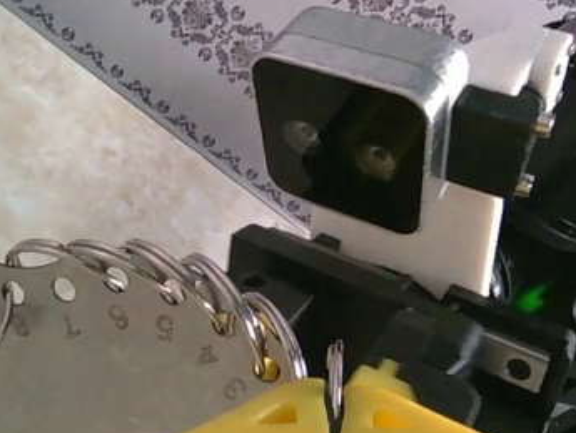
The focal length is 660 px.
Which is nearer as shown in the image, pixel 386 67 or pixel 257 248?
pixel 386 67

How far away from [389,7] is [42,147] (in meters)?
0.336

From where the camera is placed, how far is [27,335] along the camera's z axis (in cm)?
12.5

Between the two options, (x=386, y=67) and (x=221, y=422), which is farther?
(x=386, y=67)

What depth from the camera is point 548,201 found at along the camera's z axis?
0.207 meters

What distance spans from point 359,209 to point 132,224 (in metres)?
0.375

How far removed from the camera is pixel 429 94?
12.9 centimetres

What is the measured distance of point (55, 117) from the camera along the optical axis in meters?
0.529

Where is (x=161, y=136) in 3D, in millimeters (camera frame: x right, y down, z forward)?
(-115, -74, 605)

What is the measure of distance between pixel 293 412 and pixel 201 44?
617 millimetres

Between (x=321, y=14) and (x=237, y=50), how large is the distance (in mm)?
529

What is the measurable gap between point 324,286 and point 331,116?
0.163 feet

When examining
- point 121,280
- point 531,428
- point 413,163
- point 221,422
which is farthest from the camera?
point 531,428

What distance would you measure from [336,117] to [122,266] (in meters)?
0.057

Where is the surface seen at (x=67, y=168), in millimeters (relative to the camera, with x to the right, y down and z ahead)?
(-164, -37, 502)

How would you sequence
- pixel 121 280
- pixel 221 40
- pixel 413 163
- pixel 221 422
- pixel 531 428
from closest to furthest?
pixel 221 422 < pixel 121 280 < pixel 413 163 < pixel 531 428 < pixel 221 40

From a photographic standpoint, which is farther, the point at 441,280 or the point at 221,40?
the point at 221,40

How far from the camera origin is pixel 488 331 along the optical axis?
0.168 metres

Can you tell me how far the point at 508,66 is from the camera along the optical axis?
0.460 feet

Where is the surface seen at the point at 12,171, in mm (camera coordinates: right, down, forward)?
(-190, -32, 466)

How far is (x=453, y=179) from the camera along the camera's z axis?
0.489ft

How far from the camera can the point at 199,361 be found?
113 millimetres

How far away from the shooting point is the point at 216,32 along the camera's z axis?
2.141 feet
